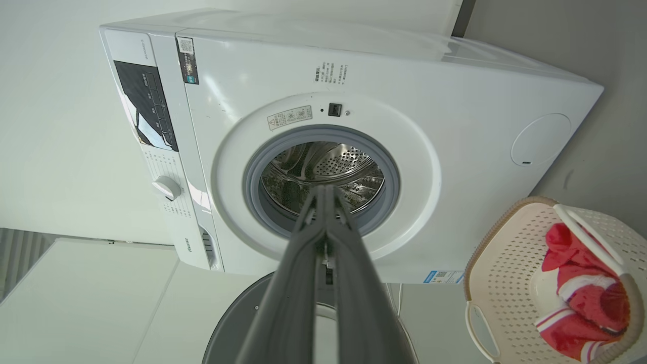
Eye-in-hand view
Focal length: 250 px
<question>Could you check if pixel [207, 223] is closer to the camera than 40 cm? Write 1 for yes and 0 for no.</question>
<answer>0</answer>
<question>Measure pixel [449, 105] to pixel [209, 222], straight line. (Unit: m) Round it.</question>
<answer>about 0.55 m</answer>
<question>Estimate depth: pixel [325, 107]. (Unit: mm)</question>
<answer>about 431 mm</answer>
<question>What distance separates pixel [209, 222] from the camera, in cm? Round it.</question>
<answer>about 58 cm</answer>
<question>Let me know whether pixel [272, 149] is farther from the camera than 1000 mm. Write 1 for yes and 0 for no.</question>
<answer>0</answer>
